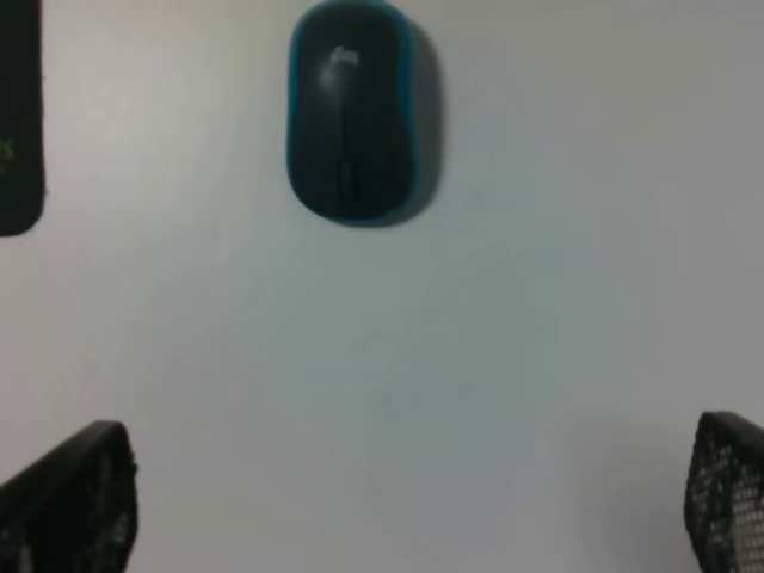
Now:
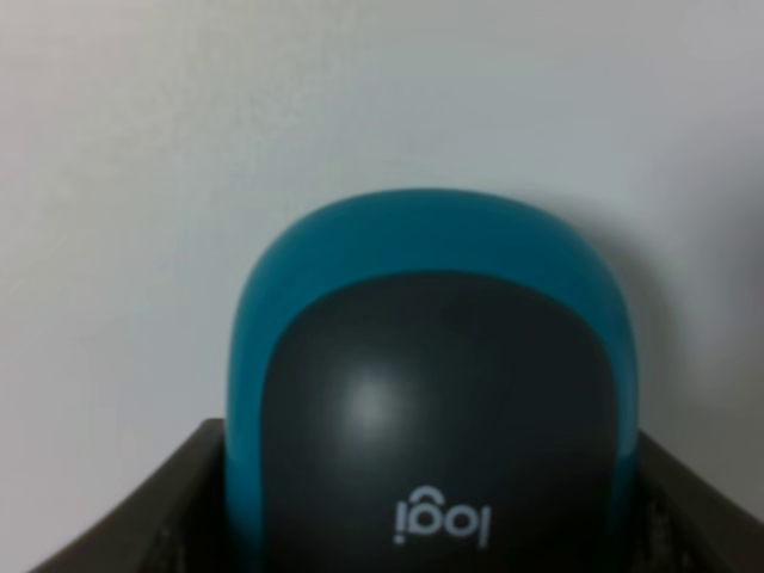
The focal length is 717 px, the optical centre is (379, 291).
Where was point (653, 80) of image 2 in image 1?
out of view
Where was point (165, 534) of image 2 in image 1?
on the gripper
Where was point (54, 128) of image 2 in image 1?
[238, 29]
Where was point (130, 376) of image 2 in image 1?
[268, 132]
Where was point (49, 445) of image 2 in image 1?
[235, 170]
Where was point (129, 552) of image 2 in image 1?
on the gripper
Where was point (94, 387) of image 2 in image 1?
[254, 139]
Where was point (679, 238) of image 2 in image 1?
[489, 36]
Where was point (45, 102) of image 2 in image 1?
[236, 19]
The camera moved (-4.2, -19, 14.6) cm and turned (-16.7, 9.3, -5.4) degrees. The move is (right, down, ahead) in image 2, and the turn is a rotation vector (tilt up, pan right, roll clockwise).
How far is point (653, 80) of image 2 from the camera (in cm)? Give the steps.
Match in image 1: out of view, so can't triangulate
Depth by eye ≈ 12.6 cm
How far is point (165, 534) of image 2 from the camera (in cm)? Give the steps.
Match in image 1: it moves with the camera, so can't triangulate
Depth by eye ≈ 8.4 cm
